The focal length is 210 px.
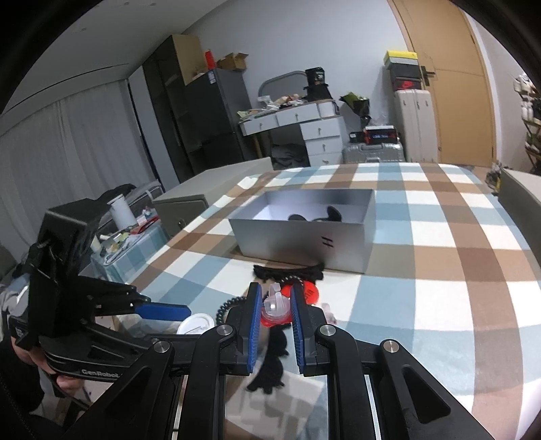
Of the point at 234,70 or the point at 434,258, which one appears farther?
the point at 234,70

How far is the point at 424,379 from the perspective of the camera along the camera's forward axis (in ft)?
0.135

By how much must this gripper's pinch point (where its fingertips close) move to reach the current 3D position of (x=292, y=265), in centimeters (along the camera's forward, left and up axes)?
(13.7, -2.0, -0.3)

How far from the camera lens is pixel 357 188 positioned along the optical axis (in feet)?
1.411

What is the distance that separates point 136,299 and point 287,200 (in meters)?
0.259

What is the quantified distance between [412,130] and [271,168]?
1257 millimetres

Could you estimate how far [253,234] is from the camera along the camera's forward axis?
0.275m

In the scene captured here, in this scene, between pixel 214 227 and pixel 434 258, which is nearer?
pixel 434 258

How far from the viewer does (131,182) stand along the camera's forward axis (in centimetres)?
266.1

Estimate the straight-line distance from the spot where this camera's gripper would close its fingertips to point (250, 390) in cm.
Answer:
9.3

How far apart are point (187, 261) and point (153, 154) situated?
3.207 metres

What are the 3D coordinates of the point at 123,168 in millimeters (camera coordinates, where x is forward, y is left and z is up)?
(2517, 2413, 1059)

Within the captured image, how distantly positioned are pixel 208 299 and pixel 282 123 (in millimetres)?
1811

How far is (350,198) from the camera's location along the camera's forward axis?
0.910ft

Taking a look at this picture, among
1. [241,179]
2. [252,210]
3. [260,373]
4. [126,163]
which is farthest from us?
[126,163]

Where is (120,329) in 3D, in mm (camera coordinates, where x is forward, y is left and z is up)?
(221, 232, -141)

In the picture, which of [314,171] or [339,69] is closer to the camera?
[314,171]

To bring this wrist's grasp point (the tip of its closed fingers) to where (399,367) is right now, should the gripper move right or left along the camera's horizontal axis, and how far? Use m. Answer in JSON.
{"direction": "right", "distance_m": 0.038}

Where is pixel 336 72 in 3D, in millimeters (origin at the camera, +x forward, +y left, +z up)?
(1555, -594, 1619)

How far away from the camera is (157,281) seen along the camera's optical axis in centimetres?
31.5

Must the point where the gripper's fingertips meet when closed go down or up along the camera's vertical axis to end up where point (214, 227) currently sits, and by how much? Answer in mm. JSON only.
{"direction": "up", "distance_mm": 54}

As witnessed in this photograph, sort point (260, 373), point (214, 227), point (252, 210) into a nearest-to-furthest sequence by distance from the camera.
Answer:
point (260, 373) → point (252, 210) → point (214, 227)

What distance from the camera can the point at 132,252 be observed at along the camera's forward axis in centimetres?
76.5

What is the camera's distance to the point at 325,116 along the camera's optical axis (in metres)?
1.530

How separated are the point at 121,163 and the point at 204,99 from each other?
1827 mm

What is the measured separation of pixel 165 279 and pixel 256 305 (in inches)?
11.36

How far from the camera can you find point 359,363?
0.175ft
